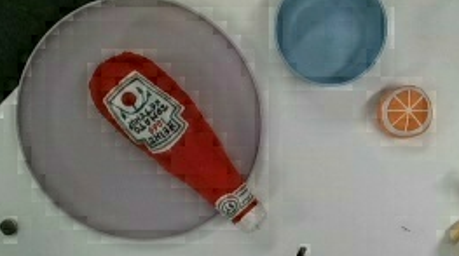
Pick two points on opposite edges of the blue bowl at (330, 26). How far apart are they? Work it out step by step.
Actual size ≈ 10.8 cm
Edge pixels: (276, 32), (386, 32)
Size in the image = 386 - 276 = 110 px
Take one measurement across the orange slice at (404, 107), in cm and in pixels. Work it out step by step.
Actual size ≈ 5.2 cm
Edge pixels: (404, 86), (404, 136)
Size in the image = 136 - 86 = 50 px
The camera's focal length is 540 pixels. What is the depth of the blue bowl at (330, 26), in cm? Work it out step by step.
Distance = focal length * actual size / size in the image = 540 * 10.8 / 110 = 53.0 cm
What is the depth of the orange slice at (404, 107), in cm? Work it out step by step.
Distance = focal length * actual size / size in the image = 540 * 5.2 / 50 = 56.2 cm
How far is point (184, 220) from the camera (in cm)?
55.3
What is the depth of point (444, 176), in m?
0.563
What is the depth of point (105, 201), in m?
0.553
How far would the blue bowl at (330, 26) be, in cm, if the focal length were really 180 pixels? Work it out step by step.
Distance = focal length * actual size / size in the image = 180 * 10.8 / 110 = 17.7 cm
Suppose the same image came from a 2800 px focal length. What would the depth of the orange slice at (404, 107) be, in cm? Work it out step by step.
Distance = focal length * actual size / size in the image = 2800 * 5.2 / 50 = 291.2 cm
